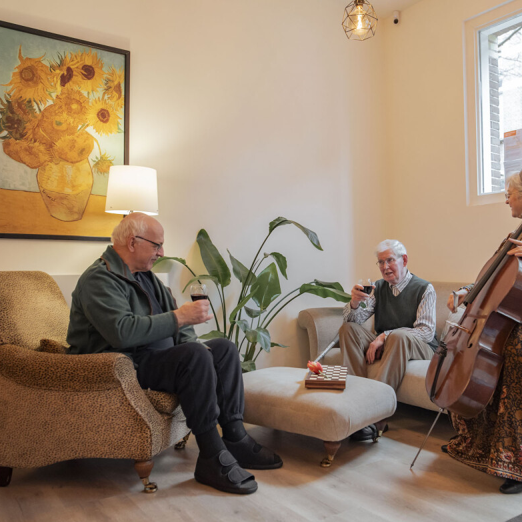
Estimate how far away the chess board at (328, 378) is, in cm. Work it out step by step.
Edge pixels: (306, 376), (346, 377)
Physical size ≈ 18.7 cm
Apparent size = sqrt((346 - 306)^2 + (377 - 376)^2) = 40 px
Focal length ≈ 530 px
Distance = focal length * physical size / apparent size = 530 * 18.7 / 40 = 247.8 cm
